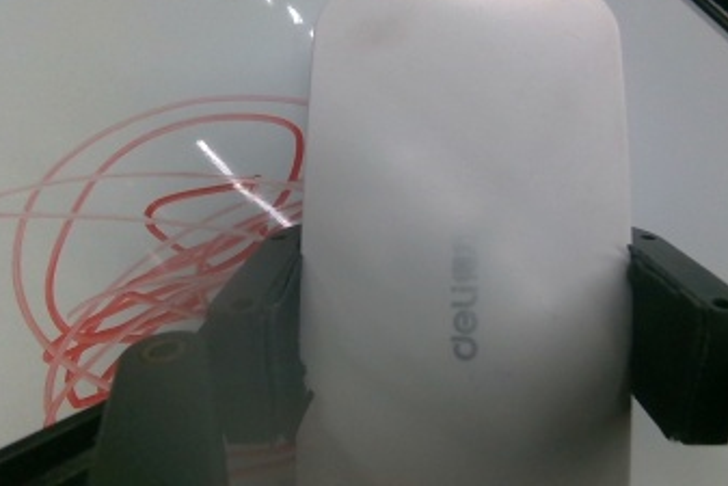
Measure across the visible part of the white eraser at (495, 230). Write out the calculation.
Actual size ≈ 5.9 cm
Endpoints: (305, 230), (629, 230)
Apparent size = 629 − 305 = 324 px
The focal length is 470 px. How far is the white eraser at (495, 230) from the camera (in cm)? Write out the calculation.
Distance = focal length × actual size ÷ apparent size = 470 × 5.9 ÷ 324 = 8.6 cm
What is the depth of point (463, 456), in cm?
8.3
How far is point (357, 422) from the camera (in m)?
0.084
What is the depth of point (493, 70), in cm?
8.7
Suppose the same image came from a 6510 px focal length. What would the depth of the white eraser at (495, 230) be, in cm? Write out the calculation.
Distance = focal length × actual size ÷ apparent size = 6510 × 5.9 ÷ 324 = 118.5 cm
